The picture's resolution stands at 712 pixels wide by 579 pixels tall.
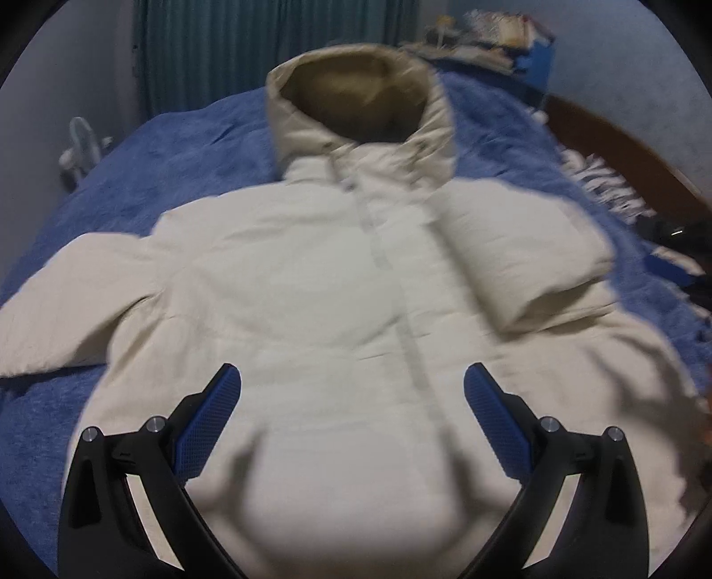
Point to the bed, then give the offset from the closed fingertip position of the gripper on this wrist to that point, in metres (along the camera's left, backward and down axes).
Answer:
[200,133], offset (0.409, -0.426, -0.453)

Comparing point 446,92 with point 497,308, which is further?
point 446,92

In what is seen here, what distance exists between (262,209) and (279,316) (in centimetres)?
14.9

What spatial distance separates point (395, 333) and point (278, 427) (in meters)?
0.114

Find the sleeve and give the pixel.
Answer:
[525,254]

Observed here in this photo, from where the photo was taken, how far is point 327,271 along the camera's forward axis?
0.247m

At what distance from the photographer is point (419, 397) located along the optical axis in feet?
0.537

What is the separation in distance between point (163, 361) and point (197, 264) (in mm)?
104

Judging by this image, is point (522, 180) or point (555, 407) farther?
point (522, 180)

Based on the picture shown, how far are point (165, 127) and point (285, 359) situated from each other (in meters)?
0.858

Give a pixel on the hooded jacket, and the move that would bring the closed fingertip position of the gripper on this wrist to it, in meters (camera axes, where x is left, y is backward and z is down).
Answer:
(311,290), offset (0.036, -0.099, -0.035)

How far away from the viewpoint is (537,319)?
0.650ft

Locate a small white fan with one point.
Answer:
[82, 147]

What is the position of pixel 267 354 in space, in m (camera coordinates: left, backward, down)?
(0.061, -0.181, 0.044)

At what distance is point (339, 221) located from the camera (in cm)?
30.0

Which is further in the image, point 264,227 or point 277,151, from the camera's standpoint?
point 277,151

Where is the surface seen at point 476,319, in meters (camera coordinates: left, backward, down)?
(-0.104, -0.217, 0.025)

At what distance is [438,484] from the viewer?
0.112 m

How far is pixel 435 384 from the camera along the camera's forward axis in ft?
0.561

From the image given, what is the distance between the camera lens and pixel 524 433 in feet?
0.203

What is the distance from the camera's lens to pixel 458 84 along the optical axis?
69.6 cm
